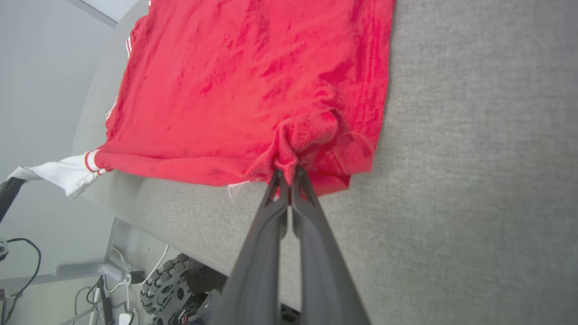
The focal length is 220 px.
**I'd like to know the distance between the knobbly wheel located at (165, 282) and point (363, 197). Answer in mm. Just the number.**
551

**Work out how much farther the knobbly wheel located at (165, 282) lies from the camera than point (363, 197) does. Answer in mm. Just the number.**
355

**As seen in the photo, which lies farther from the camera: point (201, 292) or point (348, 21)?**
point (201, 292)

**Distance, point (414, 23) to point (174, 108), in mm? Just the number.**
251

